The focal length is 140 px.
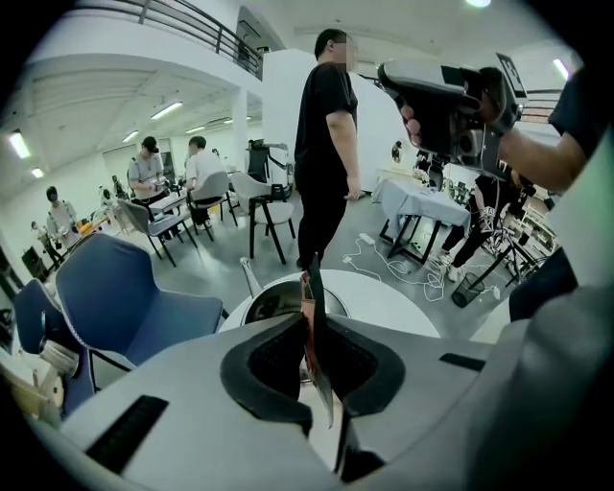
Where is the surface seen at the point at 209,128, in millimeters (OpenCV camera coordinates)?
(-4761, -5593, 5088)

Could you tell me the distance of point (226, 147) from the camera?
5.922 metres

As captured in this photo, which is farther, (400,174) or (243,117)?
(400,174)

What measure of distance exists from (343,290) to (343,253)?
122.0cm

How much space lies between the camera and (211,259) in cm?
151.5

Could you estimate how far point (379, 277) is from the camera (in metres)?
1.324

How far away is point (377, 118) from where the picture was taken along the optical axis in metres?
2.730

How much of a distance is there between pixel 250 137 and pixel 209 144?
2392mm

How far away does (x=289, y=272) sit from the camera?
139.6cm

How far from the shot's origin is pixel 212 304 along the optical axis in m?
0.545

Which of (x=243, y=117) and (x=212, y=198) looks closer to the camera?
(x=212, y=198)

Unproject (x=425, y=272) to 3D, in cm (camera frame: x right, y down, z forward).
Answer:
(129.2, 32.5, 133.1)

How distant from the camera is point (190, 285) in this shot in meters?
1.206

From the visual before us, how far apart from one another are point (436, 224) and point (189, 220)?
12.170 ft

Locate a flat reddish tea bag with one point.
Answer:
(314, 322)

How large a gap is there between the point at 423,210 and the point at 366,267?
0.762m

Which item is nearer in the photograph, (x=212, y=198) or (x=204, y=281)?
(x=204, y=281)

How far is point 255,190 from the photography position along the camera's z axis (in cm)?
143.6
